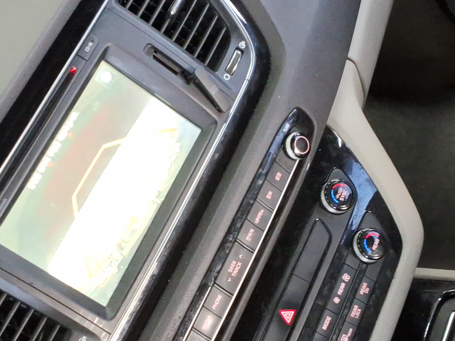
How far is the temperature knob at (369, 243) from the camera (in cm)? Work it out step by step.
Edges: (369, 228), (369, 262)
Physical span ≈ 3.4 cm
Apparent span = 262 - 228 = 34 px
Focal length ≈ 900 px
Distance from the camera = focal length × physical span / apparent span = 900 × 3.4 / 34 = 90.0 cm
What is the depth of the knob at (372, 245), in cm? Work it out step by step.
Edges: (369, 228), (369, 262)
Physical span ≈ 3.4 cm
Apparent span = 262 - 228 = 34 px
Distance from the camera = focal length × physical span / apparent span = 900 × 3.4 / 34 = 90.0 cm
